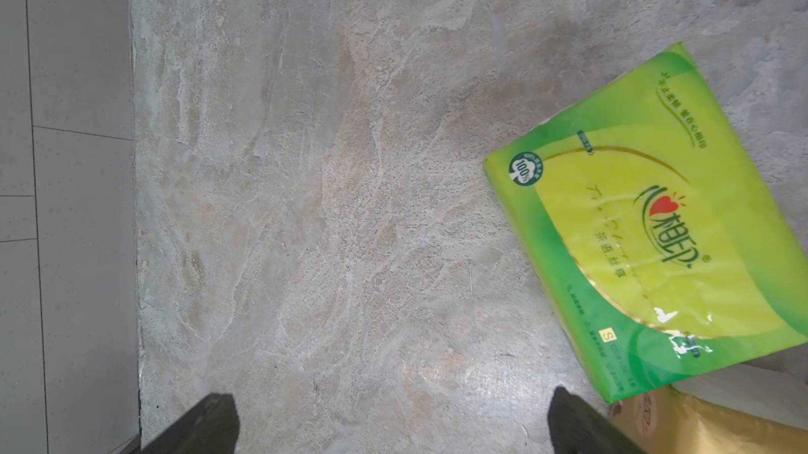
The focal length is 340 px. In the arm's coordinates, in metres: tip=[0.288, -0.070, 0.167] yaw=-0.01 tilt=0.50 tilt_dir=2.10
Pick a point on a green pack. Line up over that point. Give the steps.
Green pack: at (678, 277)
Spot straight below the gripper: (454, 275)
Offset right in the image ≈ 0.104 m
Offset up in the image ≈ 0.021 m
Image right, in the arm's axes = (cos(yaw), sin(yaw)) = (cos(-0.01), sin(-0.01)) = (1.000, -0.010)
Image up, in the arm's axes = (-sin(yaw), cos(yaw)) = (0.010, 1.000)
Move = offset right * image right + offset up * image up = 0.104 * (1.000, -0.010) + 0.021 * (0.010, 1.000) = (0.104, 0.020) m
New position = tip + move = (0.288, -0.070) + (0.104, 0.020) = (0.392, -0.050) m
Distance to move = sqrt(0.104^2 + 0.020^2) = 0.106 m
Lined up before the move (within 0.02 m)? 0.106 >= 0.02, so no
